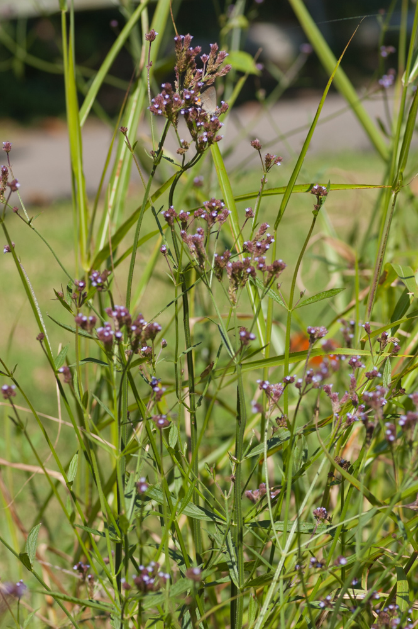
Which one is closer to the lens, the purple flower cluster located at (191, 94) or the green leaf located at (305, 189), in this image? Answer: The purple flower cluster sits closer.
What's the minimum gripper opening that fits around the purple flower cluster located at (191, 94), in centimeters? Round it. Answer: About 6 centimeters.
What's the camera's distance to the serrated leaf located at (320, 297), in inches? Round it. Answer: 33 inches or so.
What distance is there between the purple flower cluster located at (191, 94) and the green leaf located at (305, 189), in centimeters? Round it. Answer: ~19 centimeters
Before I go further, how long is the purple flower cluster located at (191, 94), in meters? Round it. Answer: close to 0.11 meters
